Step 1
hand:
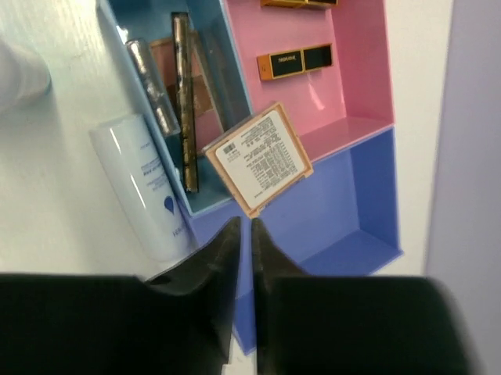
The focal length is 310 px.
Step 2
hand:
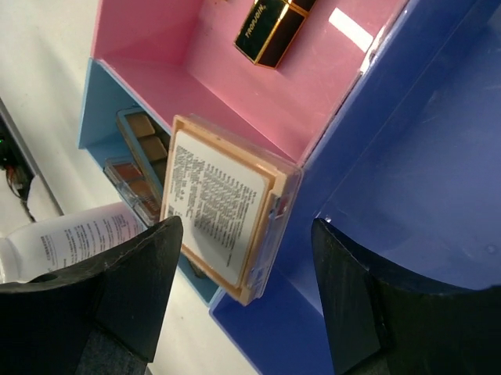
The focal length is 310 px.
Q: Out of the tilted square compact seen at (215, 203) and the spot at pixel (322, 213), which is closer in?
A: The tilted square compact seen at (215, 203) is closer.
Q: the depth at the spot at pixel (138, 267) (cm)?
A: The camera is 9.7 cm from the spot at pixel (138, 267).
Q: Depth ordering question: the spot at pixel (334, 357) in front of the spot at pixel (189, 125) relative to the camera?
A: Yep.
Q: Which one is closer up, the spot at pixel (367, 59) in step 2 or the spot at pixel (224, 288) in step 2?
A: Closer: the spot at pixel (367, 59) in step 2
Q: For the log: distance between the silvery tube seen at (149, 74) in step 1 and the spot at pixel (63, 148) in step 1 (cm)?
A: Roughly 11.1 cm.
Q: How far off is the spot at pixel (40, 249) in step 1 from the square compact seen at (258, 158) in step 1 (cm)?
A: Just about 20.7 cm.
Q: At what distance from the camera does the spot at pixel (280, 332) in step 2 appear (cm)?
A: Depth: 18.9 cm.
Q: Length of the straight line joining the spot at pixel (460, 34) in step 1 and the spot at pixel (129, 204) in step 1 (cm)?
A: Looks like 45.6 cm.
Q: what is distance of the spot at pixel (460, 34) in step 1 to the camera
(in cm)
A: About 40.0 cm.
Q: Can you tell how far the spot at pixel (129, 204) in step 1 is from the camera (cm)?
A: Estimated at 25.5 cm.
